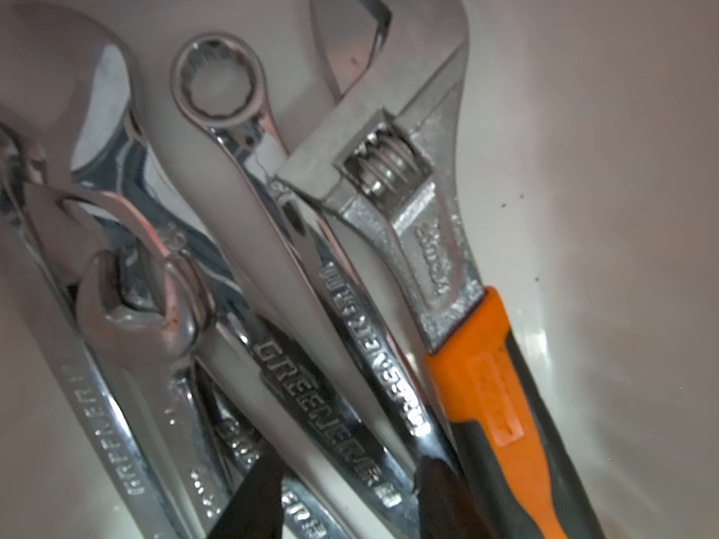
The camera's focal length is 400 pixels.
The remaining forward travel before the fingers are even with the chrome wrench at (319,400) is 18 millimeters.
